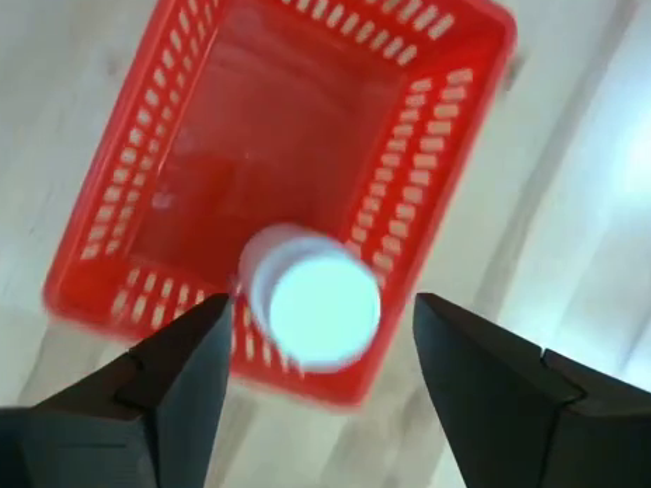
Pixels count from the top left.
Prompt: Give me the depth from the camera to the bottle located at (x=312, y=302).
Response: Looks like 137 mm.

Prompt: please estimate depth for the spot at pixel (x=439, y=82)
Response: Looks like 191 mm.

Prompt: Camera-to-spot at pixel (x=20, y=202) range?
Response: 177 mm, roughly.

